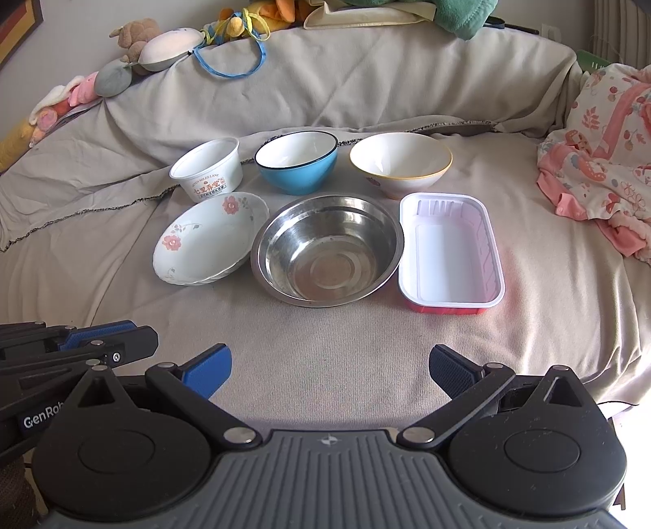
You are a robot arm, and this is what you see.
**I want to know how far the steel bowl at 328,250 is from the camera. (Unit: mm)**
386

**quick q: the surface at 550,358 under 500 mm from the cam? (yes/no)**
yes

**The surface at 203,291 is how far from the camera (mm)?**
385

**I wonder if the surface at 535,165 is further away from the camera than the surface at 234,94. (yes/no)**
no

